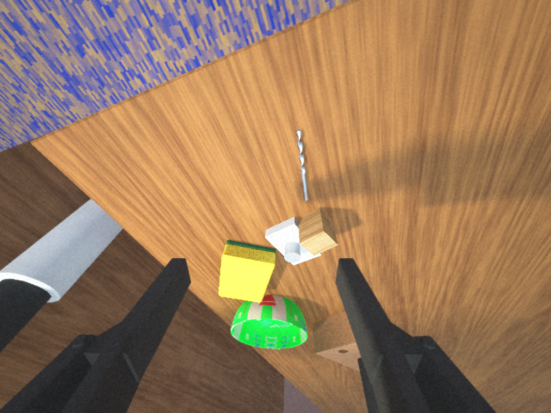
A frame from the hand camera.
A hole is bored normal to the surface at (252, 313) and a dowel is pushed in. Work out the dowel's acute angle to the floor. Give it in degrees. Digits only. 3
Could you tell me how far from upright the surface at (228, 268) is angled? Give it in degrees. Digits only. 90
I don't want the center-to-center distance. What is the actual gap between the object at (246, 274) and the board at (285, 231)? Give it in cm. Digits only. 1.0
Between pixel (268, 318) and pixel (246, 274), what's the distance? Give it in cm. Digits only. 9.1
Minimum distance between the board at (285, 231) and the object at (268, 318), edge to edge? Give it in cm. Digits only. 9.6
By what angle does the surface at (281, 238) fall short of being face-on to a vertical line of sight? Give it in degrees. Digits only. 0
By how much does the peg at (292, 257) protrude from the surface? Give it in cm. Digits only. 1.6
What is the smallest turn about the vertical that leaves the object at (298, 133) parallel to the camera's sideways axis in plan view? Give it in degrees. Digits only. 79
